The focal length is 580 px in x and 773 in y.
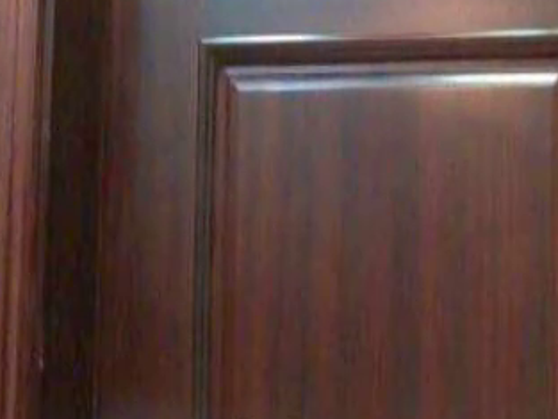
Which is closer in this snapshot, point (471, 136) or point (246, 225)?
point (471, 136)

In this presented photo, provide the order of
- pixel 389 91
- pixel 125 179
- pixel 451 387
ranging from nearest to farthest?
1. pixel 451 387
2. pixel 389 91
3. pixel 125 179

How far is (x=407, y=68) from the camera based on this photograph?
0.642 m

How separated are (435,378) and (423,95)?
0.769ft

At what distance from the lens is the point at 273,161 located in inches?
26.31

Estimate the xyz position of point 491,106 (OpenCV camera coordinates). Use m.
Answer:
(0.233, -0.086, 0.618)

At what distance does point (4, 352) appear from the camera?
0.585m

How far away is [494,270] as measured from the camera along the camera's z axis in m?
0.601

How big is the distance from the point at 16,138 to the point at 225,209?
0.684 ft

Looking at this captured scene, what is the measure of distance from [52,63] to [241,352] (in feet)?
0.962

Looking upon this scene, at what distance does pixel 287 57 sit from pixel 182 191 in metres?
0.165

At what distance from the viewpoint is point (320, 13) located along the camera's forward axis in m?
0.672

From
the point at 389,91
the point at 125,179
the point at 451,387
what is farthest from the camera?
the point at 125,179

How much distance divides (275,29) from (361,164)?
0.154 metres

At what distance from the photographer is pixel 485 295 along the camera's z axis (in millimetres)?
601

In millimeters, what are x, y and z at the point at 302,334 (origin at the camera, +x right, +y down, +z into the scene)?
(27, 103, 644)

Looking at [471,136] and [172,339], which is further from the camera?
[172,339]

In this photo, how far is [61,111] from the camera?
63.8 centimetres

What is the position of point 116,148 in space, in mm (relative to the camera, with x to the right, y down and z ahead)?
(-182, -51, 708)

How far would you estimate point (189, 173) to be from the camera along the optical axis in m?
0.687

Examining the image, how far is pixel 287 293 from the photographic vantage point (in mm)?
651

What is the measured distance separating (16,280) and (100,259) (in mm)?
112

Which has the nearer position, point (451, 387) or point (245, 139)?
point (451, 387)
